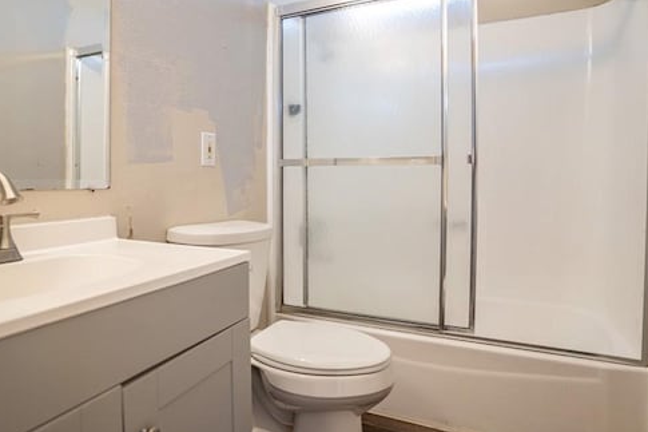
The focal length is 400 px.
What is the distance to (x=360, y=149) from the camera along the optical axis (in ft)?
6.52

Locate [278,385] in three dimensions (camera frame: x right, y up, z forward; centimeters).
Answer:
(-14, -50, 120)

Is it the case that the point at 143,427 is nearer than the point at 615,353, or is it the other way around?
the point at 143,427

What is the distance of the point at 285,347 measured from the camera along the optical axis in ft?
4.24

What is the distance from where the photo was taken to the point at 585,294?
90.9 inches

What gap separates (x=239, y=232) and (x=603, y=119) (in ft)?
6.60

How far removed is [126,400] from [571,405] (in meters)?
1.58

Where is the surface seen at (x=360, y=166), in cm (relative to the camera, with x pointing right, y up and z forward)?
(17, 25, 199)

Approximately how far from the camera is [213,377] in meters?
0.82

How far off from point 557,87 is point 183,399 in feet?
8.02

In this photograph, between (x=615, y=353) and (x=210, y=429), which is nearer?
(x=210, y=429)

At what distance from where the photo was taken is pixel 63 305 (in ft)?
1.69

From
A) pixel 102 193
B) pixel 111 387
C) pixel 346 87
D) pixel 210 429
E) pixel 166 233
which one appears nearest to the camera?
pixel 111 387

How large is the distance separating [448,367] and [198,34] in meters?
1.62

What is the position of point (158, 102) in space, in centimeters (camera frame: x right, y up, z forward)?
(-54, 37, 122)

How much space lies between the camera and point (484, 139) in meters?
2.43

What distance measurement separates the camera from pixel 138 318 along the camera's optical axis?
64 centimetres

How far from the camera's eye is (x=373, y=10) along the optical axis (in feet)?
6.15

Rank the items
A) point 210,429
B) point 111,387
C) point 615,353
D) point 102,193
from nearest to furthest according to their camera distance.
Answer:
point 111,387 → point 210,429 → point 102,193 → point 615,353

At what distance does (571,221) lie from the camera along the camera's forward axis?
233cm

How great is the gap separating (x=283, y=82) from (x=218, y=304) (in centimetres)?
146

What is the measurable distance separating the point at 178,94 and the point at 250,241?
0.56 metres

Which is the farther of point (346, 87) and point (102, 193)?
point (346, 87)
